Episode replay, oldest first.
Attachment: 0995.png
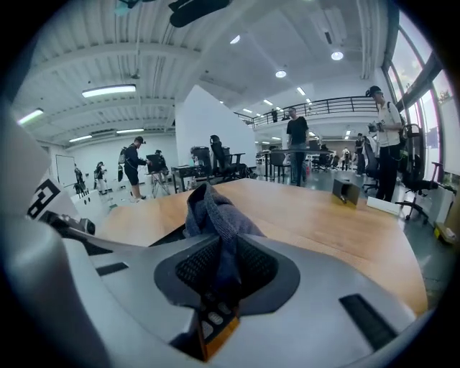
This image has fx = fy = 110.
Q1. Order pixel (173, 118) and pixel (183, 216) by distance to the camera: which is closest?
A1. Pixel (183, 216)

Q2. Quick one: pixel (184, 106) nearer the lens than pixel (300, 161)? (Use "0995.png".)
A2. No

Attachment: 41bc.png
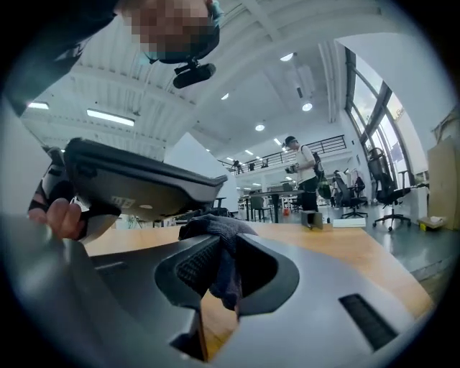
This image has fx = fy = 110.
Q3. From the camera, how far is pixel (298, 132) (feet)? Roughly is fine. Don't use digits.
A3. Sixteen feet

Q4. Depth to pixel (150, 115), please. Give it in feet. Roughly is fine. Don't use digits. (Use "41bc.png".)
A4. Six feet

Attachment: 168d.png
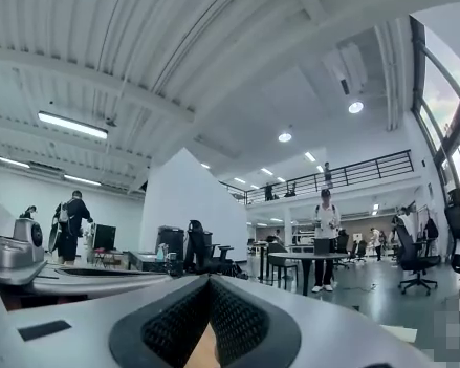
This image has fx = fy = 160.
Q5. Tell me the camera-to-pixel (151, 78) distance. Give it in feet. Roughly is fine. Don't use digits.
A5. Five feet

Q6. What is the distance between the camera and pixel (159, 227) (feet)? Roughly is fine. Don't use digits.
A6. Ten feet

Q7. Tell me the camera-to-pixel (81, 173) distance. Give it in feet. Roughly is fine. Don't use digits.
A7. Eleven feet

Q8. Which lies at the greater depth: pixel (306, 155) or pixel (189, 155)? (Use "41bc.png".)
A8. Pixel (189, 155)

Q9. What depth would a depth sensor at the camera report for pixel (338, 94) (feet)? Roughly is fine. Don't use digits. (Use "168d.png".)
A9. Fourteen feet

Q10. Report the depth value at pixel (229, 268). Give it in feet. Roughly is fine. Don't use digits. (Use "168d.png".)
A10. Seven feet

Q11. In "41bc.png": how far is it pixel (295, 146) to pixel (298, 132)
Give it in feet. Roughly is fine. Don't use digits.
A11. Sixteen feet

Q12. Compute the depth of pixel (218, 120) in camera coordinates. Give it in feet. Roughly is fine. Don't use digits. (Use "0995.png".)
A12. Twelve feet

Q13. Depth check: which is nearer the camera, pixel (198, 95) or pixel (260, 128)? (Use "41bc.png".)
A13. Pixel (198, 95)

